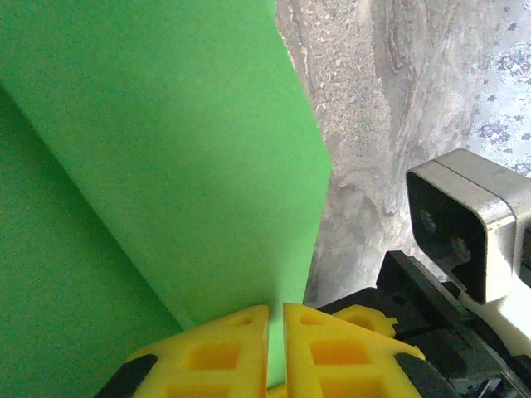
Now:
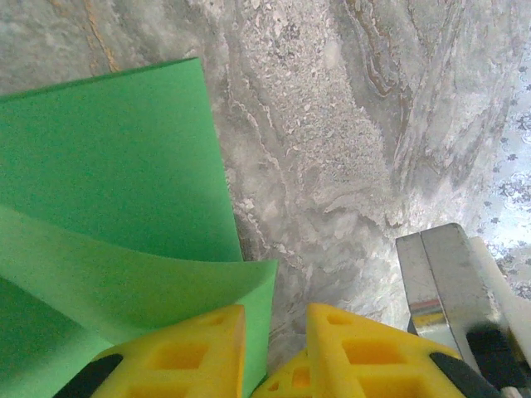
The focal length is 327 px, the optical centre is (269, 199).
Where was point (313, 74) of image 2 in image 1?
[346, 25]
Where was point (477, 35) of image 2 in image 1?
[464, 33]
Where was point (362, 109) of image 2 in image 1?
[380, 80]
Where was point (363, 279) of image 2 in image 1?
[360, 267]
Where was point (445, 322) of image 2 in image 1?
moved
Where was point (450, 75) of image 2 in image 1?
[443, 68]
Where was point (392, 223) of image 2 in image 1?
[387, 211]
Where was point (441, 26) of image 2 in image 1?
[443, 13]
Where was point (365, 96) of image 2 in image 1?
[383, 67]
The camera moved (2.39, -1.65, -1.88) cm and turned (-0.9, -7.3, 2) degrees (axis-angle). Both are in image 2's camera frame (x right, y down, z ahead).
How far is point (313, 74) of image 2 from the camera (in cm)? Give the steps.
Same point in image 1: (346, 25)
Lens distortion: small
With the camera's turn undone = (346, 25) rotated by (0.9, 7.3, -2) degrees = (386, 8)
Parallax in x = 386 - 313 = 73 px
Pixels from centre = 386 - 269 = 117 px
Depth = (focal length · move right - pixels from centre · move ahead) / parallax = (327 · 2.39 - 117 · (-1.88)) / 73 = (781.53 - (-219.96)) / 73 = 1001.49 / 73 = 13.7 cm
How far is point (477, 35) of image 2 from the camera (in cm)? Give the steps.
Same point in image 1: (464, 33)
Lens distortion: small
With the camera's turn undone = (464, 33) rotated by (0.9, 7.3, -2) degrees = (521, 3)
Parallax in x = 521 - 477 = 44 px
Pixels from centre = 521 - 269 = 252 px
Depth = (focal length · move right - pixels from centre · move ahead) / parallax = (327 · 2.39 - 252 · (-1.88)) / 44 = (781.53 - (-473.76)) / 44 = 1255.29 / 44 = 28.5 cm
